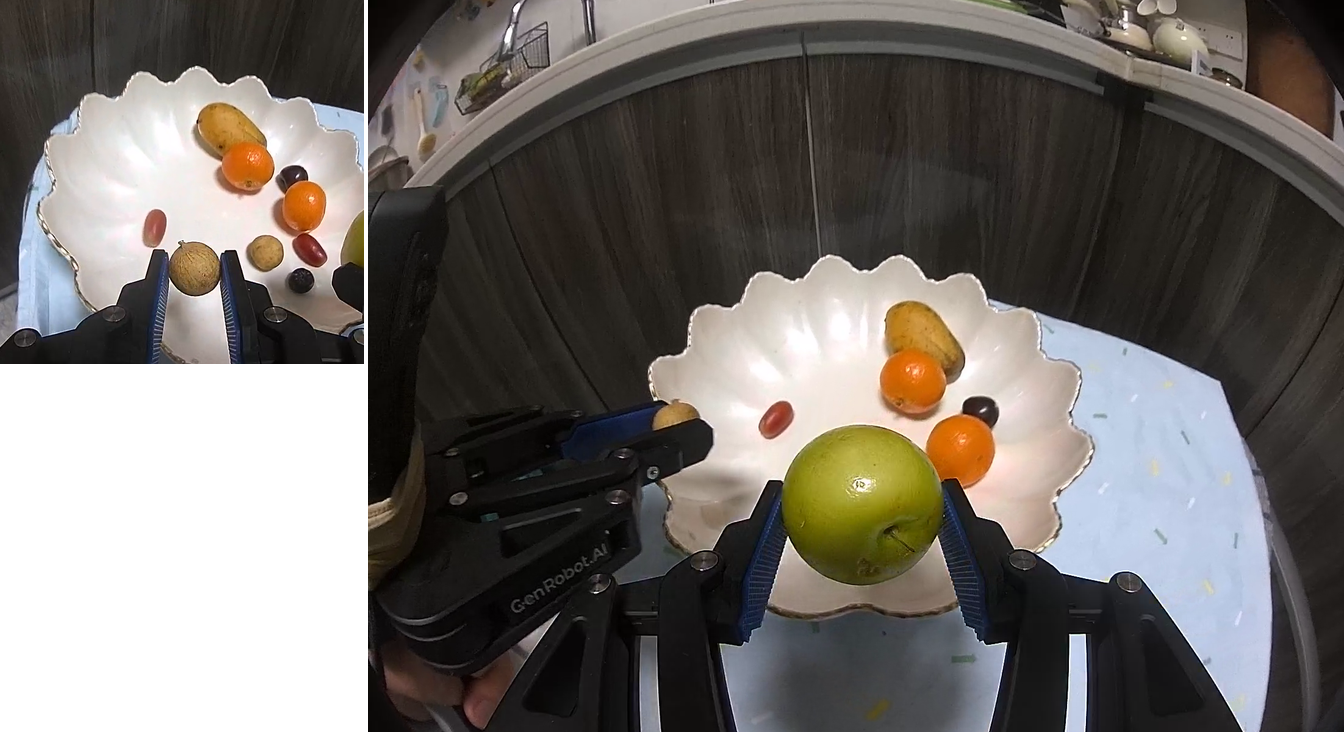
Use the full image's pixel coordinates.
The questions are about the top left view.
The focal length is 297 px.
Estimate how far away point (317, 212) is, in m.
0.23
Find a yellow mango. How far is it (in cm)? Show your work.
Pixel: (229, 129)
Endpoints: (211, 149), (247, 116)
Size in the image = √((247 - 211)² + (149 - 116)²) = 49 px
True size ≈ 4.9 cm
Distance from the camera = focal length × true size / size in the image = 297 × 4.9 / 49 = 29.7 cm
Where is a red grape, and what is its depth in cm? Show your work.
Pixel: (154, 226)
Endpoints: (149, 246), (159, 209)
Size in the image = √((159 - 149)² + (246 - 209)²) = 38 px
True size ≈ 3.0 cm
Distance from the camera = focal length × true size / size in the image = 297 × 3.0 / 38 = 23.4 cm
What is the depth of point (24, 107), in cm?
32.9
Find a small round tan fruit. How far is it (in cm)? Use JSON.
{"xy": [194, 268], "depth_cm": 10.8}
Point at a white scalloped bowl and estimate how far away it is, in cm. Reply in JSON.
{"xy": [101, 165], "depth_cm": 24.2}
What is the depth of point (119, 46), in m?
0.37
